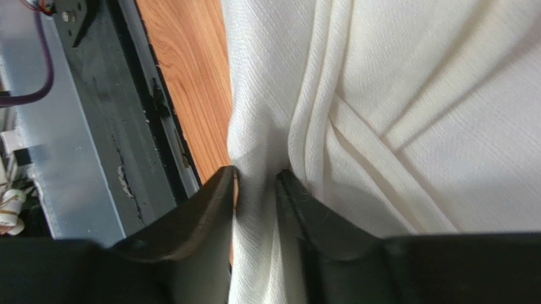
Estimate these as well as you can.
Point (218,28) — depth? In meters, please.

0.167 m.

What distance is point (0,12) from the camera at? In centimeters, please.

53.5 cm.

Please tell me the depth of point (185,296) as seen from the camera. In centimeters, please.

6.3 cm.

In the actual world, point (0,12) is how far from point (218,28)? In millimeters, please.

563 mm.

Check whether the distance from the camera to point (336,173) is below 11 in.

Yep.

